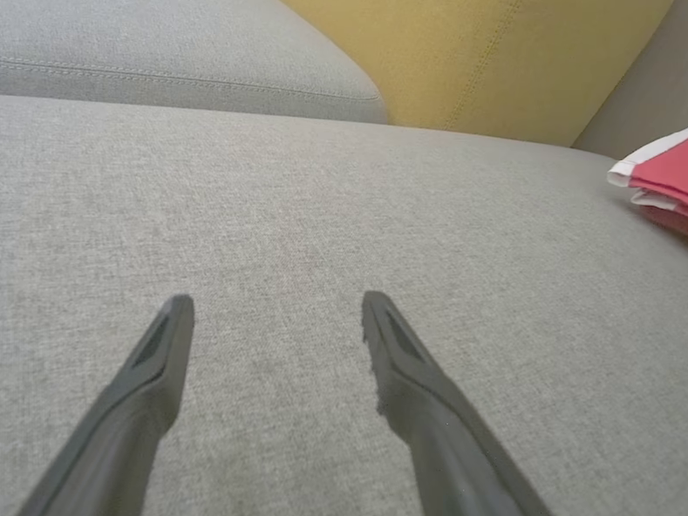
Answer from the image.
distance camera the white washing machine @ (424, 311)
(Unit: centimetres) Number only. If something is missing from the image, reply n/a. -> n/a
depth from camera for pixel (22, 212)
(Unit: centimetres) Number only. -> 14.9
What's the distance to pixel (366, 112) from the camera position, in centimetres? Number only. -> 58.5
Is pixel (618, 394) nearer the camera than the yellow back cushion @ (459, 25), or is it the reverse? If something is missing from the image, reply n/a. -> pixel (618, 394)
